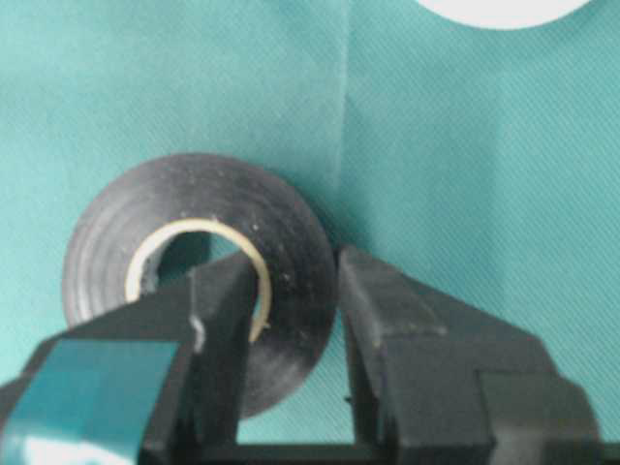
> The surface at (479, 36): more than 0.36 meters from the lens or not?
nope
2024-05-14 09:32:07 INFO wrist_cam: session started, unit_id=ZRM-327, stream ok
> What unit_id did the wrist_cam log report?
ZRM-327
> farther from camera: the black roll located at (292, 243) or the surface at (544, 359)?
the black roll located at (292, 243)
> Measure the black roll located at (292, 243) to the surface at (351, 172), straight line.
approx. 0.032 meters
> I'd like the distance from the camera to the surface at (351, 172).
approx. 0.173 meters
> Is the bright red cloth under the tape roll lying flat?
The cloth is teal green, not red.
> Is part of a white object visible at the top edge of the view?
Yes, at the top right
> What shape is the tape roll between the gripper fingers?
Ring with a hole in the middle
